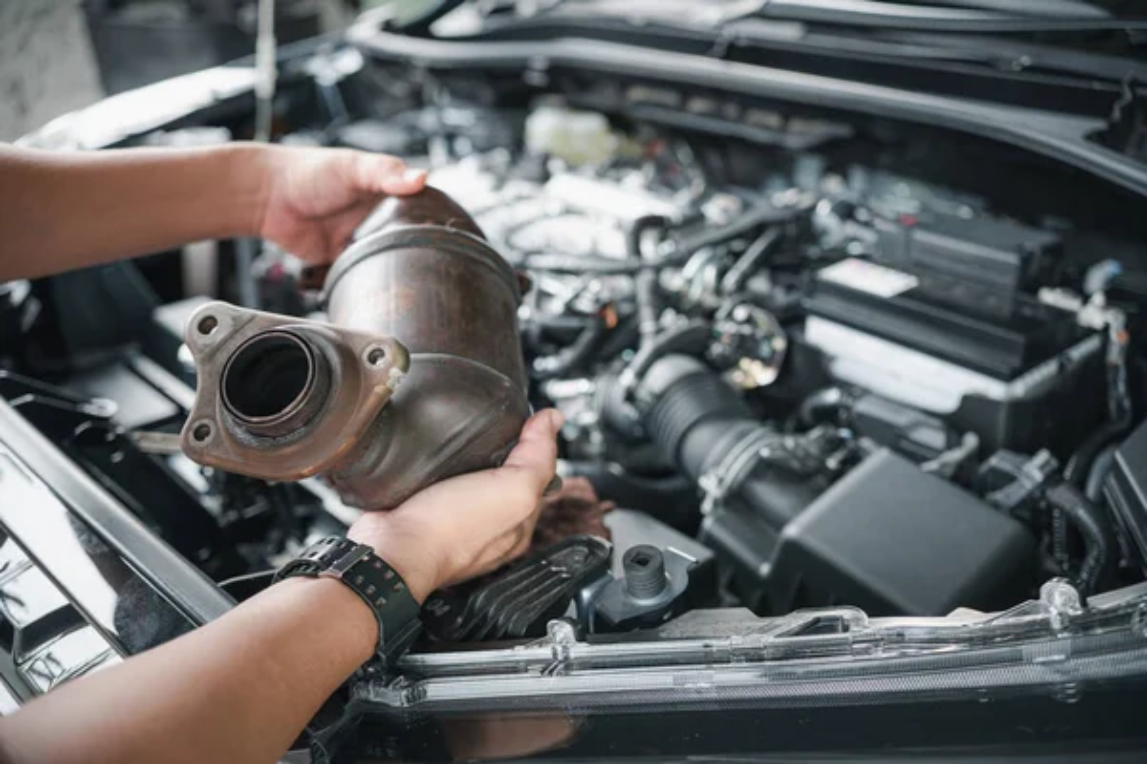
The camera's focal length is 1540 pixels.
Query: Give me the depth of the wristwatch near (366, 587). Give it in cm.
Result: 79.6 centimetres.
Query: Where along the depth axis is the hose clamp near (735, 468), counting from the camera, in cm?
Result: 104.9 centimetres.
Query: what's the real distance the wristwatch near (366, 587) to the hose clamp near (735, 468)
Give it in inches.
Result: 13.3 inches.
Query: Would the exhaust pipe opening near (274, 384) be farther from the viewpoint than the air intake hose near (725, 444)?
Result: No.
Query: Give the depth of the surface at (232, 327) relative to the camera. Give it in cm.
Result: 82.3 centimetres.
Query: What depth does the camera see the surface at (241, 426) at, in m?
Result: 0.819 metres.
